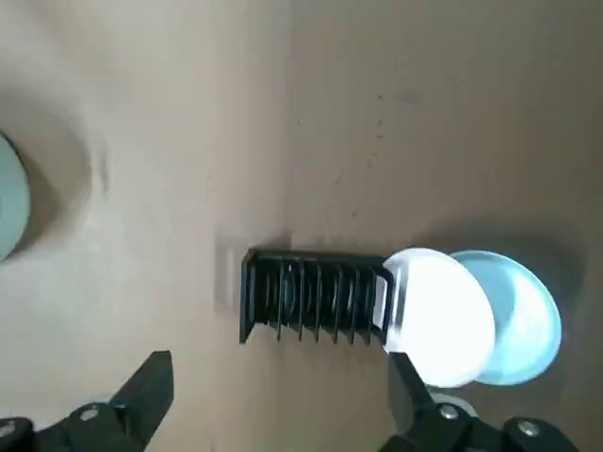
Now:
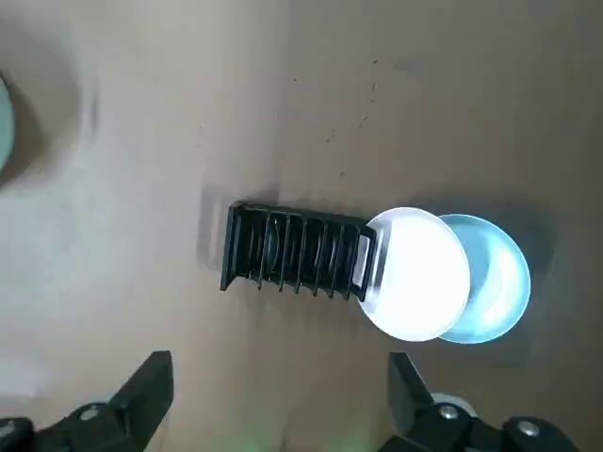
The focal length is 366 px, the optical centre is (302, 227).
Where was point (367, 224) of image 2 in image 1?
[383, 265]
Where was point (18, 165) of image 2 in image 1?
[35, 229]
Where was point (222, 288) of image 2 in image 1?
[242, 340]
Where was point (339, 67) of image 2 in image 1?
[343, 106]
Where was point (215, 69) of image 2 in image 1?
[218, 119]
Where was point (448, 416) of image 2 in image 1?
on the gripper
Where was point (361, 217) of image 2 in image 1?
[377, 256]
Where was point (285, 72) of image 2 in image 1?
[289, 117]
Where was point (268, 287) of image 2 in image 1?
[288, 334]
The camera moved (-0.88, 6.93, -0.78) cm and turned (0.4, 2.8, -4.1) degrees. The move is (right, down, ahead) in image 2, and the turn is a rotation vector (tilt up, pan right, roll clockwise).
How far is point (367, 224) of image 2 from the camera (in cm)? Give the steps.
Match in image 1: (383, 265)
Lens distortion: small
With the camera's turn undone = (383, 265) rotated by (-0.4, -2.8, 4.1) degrees = (362, 272)
Shift in y = 272 - 224 = 48 px
Pixels from centre = 272 - 227 = 45 px
Depth = (focal length · move down - pixels from centre · move ahead) / shift = (366 · 6.93 - 45 · (-0.78)) / 48 = (2536.38 - (-35.1)) / 48 = 2571.48 / 48 = 53.6 cm
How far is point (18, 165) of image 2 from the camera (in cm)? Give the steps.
Match in image 1: (35, 229)
Lens distortion: small
With the camera's turn undone = (35, 229) rotated by (-0.4, -2.8, 4.1) degrees = (7, 211)
Shift in y = 211 - 165 = 46 px
Pixels from centre = 211 - 227 = -16 px
Depth = (focal length · move down - pixels from centre · move ahead) / shift = (366 · 6.93 - (-16) · (-0.78)) / 46 = (2536.38 - 12.48) / 46 = 2523.9 / 46 = 54.9 cm
